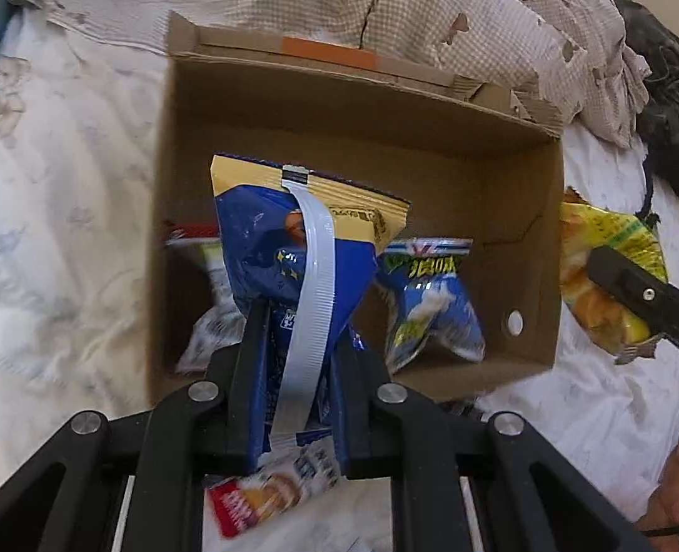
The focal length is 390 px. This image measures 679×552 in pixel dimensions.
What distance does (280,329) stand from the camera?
0.108 metres

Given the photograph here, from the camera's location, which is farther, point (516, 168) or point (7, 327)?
point (516, 168)

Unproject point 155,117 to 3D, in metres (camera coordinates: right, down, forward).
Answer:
(-0.181, -0.153, 0.326)

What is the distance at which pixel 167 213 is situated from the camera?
0.198 m

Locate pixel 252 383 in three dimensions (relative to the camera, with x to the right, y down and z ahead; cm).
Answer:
(-1.8, 2.4, 8.1)

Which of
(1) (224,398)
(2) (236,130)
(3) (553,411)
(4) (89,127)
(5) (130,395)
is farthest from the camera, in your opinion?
(3) (553,411)

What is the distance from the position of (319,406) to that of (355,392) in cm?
2.6

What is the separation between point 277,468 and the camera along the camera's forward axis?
0.790 feet

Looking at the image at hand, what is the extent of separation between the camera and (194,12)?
1.244ft

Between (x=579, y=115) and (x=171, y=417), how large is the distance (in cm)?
74.5

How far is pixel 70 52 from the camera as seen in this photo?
0.312 m

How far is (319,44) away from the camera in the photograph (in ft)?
1.083

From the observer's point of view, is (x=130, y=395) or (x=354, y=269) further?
(x=130, y=395)

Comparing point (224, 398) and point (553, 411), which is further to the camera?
point (553, 411)

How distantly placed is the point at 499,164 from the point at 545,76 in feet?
0.654

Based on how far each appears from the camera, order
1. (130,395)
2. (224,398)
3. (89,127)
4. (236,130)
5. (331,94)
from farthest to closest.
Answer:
(89,127) > (236,130) > (130,395) > (331,94) > (224,398)

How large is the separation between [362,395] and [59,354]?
251 millimetres

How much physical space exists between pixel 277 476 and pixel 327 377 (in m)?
0.181

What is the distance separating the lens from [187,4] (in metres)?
0.378

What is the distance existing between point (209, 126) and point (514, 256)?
0.270 meters

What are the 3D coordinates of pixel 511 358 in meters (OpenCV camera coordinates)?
(0.142, 0.071, 0.293)

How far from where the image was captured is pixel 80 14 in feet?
1.039

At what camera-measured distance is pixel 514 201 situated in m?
0.305
